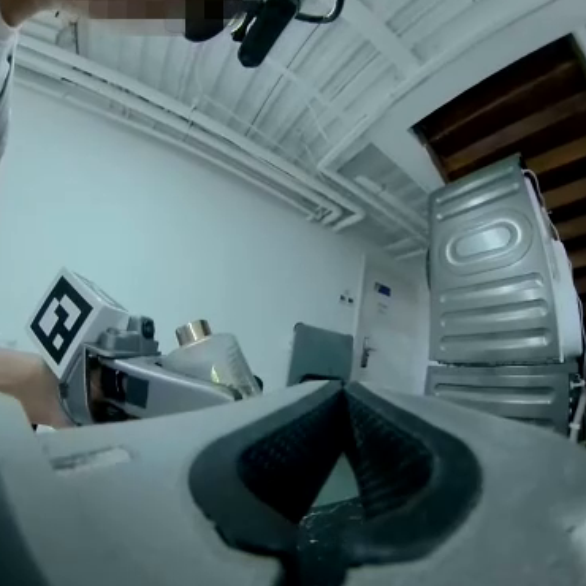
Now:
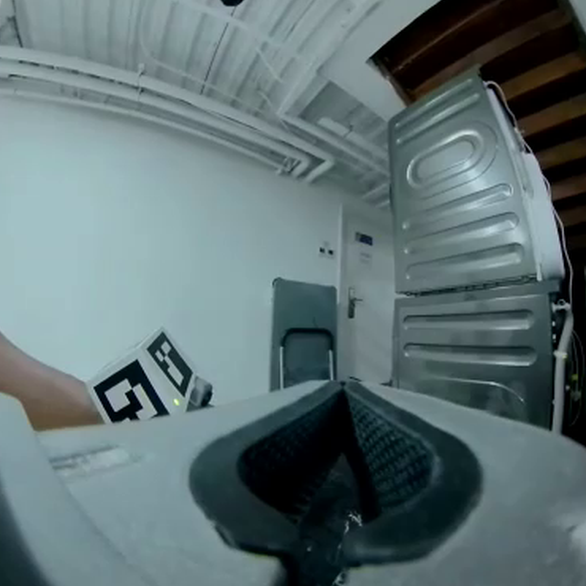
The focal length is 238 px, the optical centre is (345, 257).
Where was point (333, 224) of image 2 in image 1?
[355, 273]
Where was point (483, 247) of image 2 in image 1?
[514, 328]
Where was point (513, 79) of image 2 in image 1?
[542, 155]
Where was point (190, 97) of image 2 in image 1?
[235, 137]
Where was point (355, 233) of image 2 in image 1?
[374, 283]
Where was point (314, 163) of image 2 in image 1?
[344, 215]
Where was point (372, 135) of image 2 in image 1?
[401, 193]
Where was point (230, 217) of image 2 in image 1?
[259, 258]
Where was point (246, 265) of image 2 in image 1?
[269, 306]
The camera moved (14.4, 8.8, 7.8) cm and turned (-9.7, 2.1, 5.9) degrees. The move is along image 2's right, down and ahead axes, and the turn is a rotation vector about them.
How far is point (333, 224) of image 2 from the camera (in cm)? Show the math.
In image 1: (355, 273)
Lens distortion: small
With the camera's turn undone = (355, 273) rotated by (9.7, -2.1, -5.9) degrees = (346, 232)
Shift in x = 346 - 333 = 13 px
Pixels from centre = 346 - 345 = 1 px
Depth = (focal length · move right - pixels from centre · move ahead) / shift = (238 · 14.4 - 1 · 7.8) / 13 = (3427.2 - 7.8) / 13 = 3419.4 / 13 = 263.0 cm
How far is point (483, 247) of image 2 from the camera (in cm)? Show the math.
In image 1: (514, 328)
Lens distortion: too large to triangulate
Estimated depth ≈ 64.1 cm
